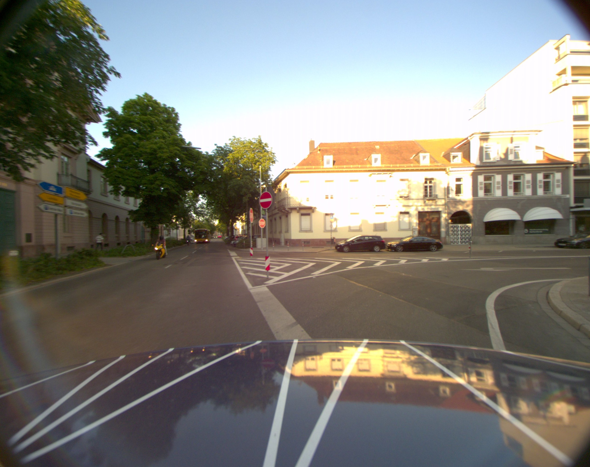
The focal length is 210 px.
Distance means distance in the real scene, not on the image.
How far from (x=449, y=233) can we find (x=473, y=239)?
387 centimetres

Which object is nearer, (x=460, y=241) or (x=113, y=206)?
(x=460, y=241)

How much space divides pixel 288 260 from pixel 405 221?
15.9 metres

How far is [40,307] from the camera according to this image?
17.3 ft

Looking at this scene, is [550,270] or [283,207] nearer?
[550,270]

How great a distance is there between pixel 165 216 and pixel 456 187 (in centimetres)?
3164

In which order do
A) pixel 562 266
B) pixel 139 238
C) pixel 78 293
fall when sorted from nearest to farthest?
pixel 78 293
pixel 562 266
pixel 139 238

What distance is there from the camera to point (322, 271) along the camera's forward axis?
945 centimetres

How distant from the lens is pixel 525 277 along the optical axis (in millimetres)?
8014

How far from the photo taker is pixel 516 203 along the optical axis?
22.0 metres

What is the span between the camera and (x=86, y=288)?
703cm

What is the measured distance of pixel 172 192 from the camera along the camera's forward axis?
19.9m

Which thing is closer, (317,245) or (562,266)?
(562,266)

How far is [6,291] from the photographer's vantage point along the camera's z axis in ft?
21.4

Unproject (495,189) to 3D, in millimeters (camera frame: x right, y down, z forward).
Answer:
(21254, -4926, 22068)

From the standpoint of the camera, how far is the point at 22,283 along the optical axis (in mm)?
7039

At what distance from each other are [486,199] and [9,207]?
39.9 meters

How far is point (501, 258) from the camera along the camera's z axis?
1330 cm

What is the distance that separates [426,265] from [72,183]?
28.2 meters

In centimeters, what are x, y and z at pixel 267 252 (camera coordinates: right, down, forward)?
(-278, 156, 1983)

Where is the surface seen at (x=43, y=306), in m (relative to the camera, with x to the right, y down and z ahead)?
(-6.45, 1.80, 5.29)

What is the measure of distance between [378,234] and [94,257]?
23.1 m

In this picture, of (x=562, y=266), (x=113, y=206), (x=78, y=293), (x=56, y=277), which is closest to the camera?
(x=78, y=293)
